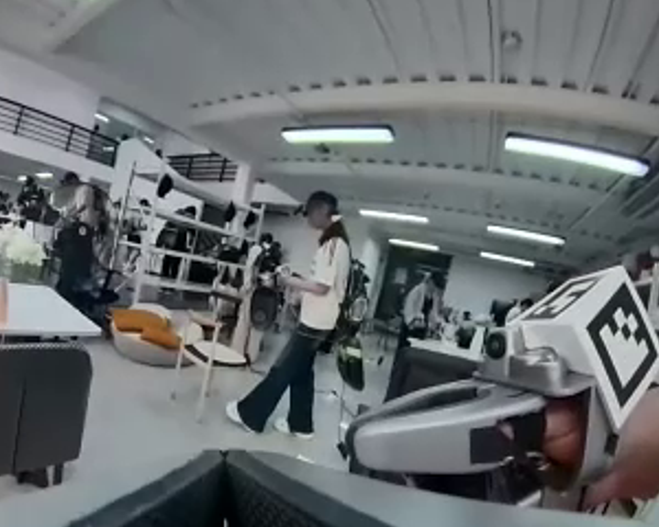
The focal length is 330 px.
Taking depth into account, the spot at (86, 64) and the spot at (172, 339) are 3.02 m apart.
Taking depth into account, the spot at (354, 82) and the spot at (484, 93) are 1.12 m apart.
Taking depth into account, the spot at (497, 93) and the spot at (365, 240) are 3.03 m apart.
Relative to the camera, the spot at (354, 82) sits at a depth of 3.00 m.
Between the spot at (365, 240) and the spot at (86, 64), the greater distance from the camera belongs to the spot at (365, 240).
